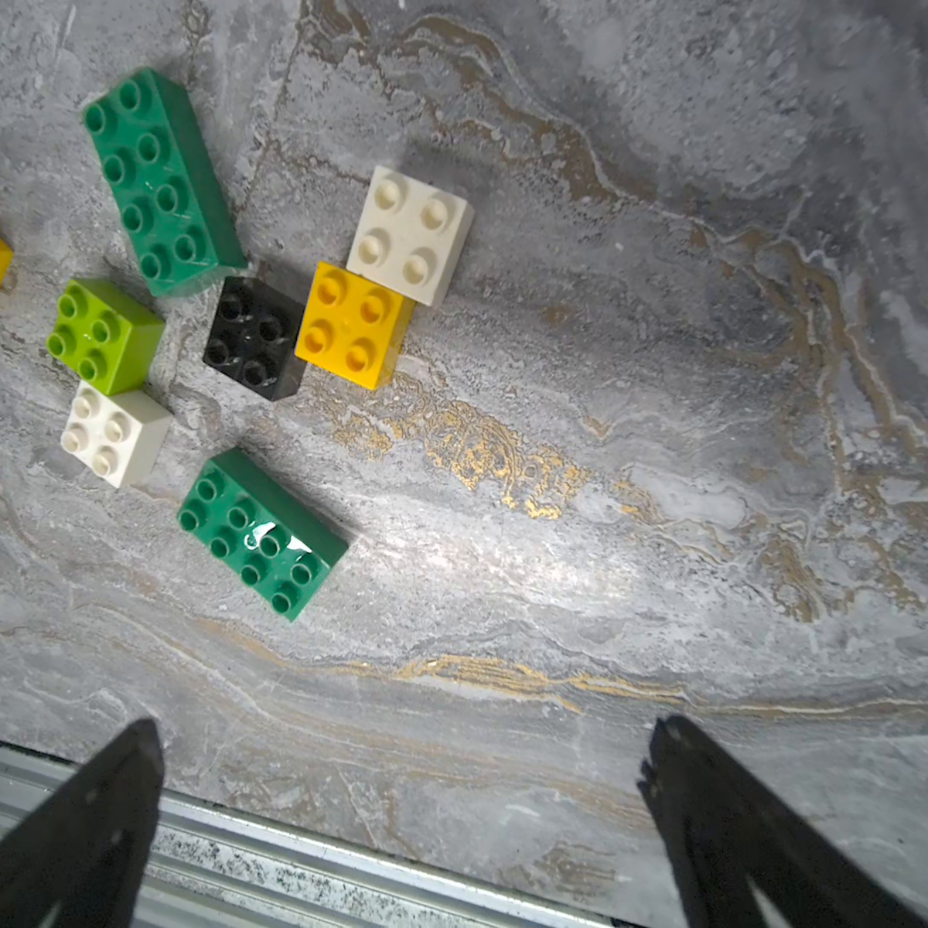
Query: The shorter green brick located at x=248, y=520, length end to end?
Result: 6.2 centimetres.
Query: How distant is the shorter green brick located at x=248, y=520 from the long green brick located at x=140, y=121?
Result: 13.7 centimetres.
Query: Please check if the shorter green brick located at x=248, y=520's width goes beyond 5 centimetres.
Result: No.
Query: Set the gripper width for the long green brick located at x=140, y=121: how wide is it?
Result: 3.7 centimetres.
